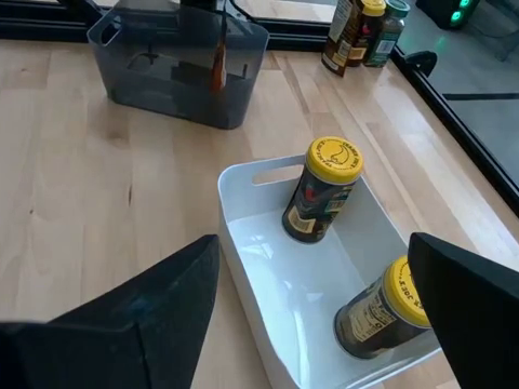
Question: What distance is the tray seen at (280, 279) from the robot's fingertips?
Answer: about 0.239 m

